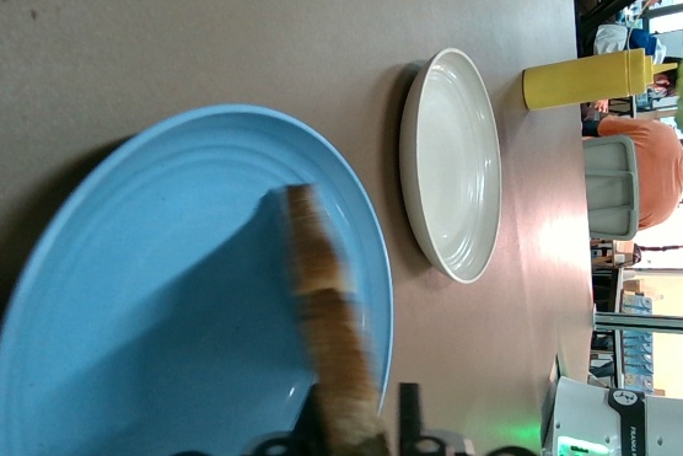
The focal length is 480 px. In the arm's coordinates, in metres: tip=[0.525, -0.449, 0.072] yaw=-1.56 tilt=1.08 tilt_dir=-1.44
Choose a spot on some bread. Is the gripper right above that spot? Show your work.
Bread: pixel (328, 338)
Going straight down, the gripper lands at: (218, 384)
Gap right in the image ≈ -0.023 m (measured parallel to the ground, though from here the point appears right of the landing spot)
Gap up in the image ≈ 0.029 m
Image right, in the arm's axes = (cos(yaw), sin(yaw)) = (cos(-1.56), sin(-1.56)) = (0.011, -1.000)
Image up, in the arm's axes = (-sin(yaw), cos(yaw)) = (1.000, 0.011)
Move = gap right × image right + gap up × image up = -0.023 × (0.011, -1.000) + 0.029 × (1.000, 0.011) = (0.029, 0.023) m
Target = tip + move = (0.525, -0.449) + (0.029, 0.023) = (0.554, -0.426) m
Distance to move = √(0.029² + 0.023²) = 0.037 m
Lined up (within 0.02 m)? 0.037 ≥ 0.02, so no
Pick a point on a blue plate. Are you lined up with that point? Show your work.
Blue plate: pixel (160, 300)
Going straight down, the gripper lands at: (218, 384)
Gap right in the image ≈ -0.027 m
Gap up in the image ≈ 0.038 m
Image right, in the arm's axes = (cos(yaw), sin(yaw)) = (cos(-1.56), sin(-1.56)) = (0.011, -1.000)
Image up, in the arm's axes = (-sin(yaw), cos(yaw)) = (1.000, 0.011)
Move = gap right × image right + gap up × image up = -0.027 × (0.011, -1.000) + 0.038 × (1.000, 0.011) = (0.038, 0.027) m
Target = tip + move = (0.525, -0.449) + (0.038, 0.027) = (0.563, -0.422) m
Distance to move = √(0.038² + 0.027²) = 0.047 m
Lined up (within 0.02 m)? 0.047 ≥ 0.02, so no
